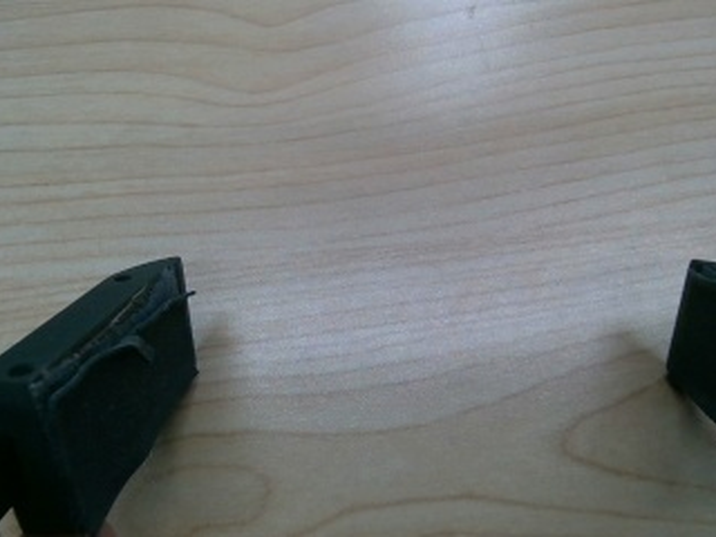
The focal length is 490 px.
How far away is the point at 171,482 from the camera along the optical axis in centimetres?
9.3

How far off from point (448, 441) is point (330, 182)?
64 millimetres

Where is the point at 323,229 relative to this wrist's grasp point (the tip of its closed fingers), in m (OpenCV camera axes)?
(-0.023, -0.011, 0.001)

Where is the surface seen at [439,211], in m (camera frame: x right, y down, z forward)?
(0.019, -0.013, 0.112)

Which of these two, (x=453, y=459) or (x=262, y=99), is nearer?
(x=453, y=459)

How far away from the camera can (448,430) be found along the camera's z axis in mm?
93

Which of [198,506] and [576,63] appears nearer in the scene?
[198,506]

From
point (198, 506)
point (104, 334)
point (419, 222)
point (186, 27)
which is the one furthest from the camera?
point (186, 27)

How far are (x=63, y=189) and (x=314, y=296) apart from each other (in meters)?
0.068

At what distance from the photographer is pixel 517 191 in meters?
0.113

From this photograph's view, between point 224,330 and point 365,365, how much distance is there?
1.21 inches

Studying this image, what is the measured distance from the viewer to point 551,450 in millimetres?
91

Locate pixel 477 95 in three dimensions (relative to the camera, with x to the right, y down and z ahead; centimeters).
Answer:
(3.1, -4.5, 12.5)

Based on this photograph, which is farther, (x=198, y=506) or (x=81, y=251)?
(x=81, y=251)

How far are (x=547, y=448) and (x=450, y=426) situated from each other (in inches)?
0.73

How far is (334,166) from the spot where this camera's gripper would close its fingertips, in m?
0.035

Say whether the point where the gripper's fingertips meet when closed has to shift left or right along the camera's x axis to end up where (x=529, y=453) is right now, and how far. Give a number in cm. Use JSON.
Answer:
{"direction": "right", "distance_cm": 1.7}

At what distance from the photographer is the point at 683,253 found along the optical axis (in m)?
0.105

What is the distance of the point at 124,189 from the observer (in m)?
0.119

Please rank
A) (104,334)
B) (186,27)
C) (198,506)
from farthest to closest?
(186,27) → (198,506) → (104,334)

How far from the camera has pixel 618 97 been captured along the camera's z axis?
12.2cm

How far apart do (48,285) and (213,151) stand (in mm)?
48

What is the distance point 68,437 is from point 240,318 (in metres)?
0.048

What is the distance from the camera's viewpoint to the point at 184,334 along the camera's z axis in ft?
0.275

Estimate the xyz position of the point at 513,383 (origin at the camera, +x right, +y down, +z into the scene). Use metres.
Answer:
(0.031, 0.023, 0.096)

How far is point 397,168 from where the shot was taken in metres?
0.117

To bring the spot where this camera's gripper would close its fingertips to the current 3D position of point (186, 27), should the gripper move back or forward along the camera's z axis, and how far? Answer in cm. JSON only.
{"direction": "forward", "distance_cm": 2.8}
